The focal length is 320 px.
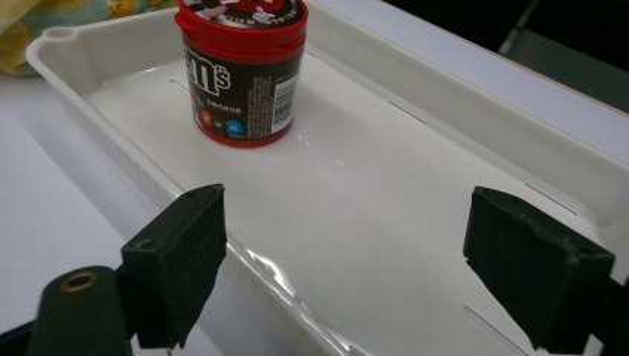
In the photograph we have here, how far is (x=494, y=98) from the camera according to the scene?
0.218 m

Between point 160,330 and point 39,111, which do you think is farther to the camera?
point 39,111

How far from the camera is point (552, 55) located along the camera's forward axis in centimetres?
130.2

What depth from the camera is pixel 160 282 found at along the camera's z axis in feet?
0.202

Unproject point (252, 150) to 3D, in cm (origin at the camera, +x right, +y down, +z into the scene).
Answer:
(-3.8, -1.7, 20.1)

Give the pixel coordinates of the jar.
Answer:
[242,68]

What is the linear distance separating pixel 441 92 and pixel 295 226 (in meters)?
0.152

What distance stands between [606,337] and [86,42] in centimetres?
26.3

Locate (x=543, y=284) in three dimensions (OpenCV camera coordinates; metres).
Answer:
(0.050, 0.023, 0.069)

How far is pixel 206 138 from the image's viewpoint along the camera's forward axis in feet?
0.661

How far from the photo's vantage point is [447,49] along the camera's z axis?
34.3 centimetres

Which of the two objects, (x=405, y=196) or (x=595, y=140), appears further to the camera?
(x=595, y=140)

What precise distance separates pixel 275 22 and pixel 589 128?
0.288 meters

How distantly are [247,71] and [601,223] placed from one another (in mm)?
234

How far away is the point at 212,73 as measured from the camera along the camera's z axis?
0.162 m

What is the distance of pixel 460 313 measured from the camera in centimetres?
15.1

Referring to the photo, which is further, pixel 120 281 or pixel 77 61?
pixel 77 61

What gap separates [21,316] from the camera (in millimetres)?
124
